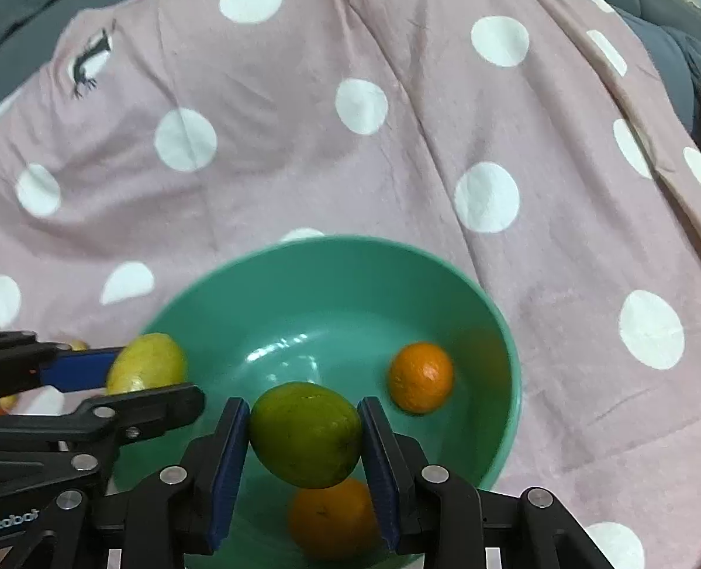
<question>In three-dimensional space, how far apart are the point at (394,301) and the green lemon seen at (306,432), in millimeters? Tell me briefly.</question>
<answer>From the point at (394,301) to the green lemon seen at (306,432) it is 152 millimeters.</answer>
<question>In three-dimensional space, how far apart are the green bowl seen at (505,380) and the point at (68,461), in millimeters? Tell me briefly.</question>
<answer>From the green bowl seen at (505,380) to the point at (68,461) it is 160 millimeters.</answer>
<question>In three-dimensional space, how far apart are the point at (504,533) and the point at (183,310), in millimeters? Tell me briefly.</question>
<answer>From the point at (504,533) to the point at (183,310) it is 213 millimeters.</answer>
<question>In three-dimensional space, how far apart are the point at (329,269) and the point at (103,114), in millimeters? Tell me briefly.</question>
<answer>From the point at (329,269) to the point at (103,114) it is 310 millimeters.</answer>
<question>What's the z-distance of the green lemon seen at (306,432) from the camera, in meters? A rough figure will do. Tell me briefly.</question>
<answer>The distance from the camera to the green lemon seen at (306,432) is 0.10 meters.</answer>
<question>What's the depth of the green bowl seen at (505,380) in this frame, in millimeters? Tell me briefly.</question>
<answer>The green bowl seen at (505,380) is at a depth of 141 millimeters.</answer>
